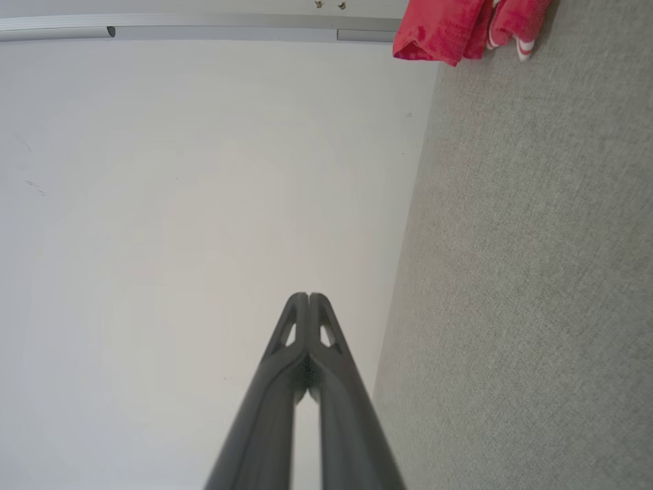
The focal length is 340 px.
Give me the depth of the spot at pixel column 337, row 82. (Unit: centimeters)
51.7 cm.
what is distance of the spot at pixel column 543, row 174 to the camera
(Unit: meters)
0.176 m.
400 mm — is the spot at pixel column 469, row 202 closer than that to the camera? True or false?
True.
